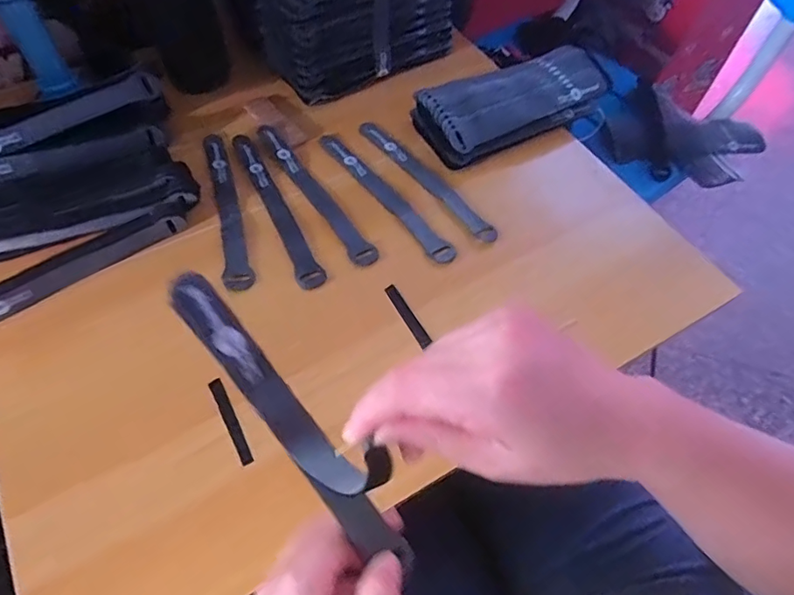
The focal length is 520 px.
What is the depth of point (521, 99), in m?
0.540
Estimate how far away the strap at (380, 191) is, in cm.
51.0
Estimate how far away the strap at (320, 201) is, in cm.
51.1
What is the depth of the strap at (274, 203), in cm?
50.1
